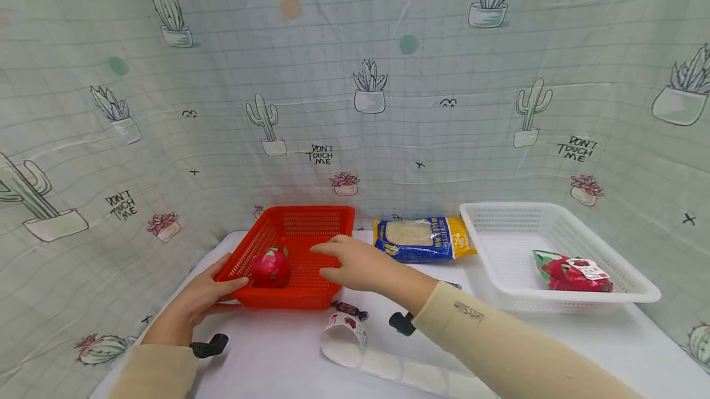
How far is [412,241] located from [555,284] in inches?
12.20

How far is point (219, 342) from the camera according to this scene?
467mm

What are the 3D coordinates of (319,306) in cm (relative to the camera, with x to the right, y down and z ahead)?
(-6.6, 24.4, 55.9)

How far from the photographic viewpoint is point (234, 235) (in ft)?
2.811

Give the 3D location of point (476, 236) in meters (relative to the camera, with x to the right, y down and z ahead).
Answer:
(0.295, 0.094, 0.638)

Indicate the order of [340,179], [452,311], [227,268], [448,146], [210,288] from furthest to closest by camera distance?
[340,179] > [448,146] > [227,268] > [210,288] > [452,311]

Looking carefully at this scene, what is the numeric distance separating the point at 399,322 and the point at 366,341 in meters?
0.136

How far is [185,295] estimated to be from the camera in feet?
1.506

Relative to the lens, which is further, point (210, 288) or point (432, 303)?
point (210, 288)

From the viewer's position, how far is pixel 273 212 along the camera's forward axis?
0.805 metres

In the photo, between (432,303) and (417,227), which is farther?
(417,227)

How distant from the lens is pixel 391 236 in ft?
2.433

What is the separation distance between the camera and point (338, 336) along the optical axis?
0.514 m

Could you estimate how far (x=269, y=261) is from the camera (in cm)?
59.9

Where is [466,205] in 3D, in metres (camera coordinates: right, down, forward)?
(0.322, 0.017, 0.753)

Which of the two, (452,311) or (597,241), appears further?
(597,241)

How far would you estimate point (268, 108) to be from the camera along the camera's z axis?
0.620 meters

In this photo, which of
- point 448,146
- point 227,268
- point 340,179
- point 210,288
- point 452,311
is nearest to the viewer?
point 452,311

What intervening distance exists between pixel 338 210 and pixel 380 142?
0.791 ft

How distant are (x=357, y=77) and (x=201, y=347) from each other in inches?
25.40

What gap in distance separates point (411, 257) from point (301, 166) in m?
0.385

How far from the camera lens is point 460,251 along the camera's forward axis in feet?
2.150

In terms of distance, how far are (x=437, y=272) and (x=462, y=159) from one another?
0.319 m
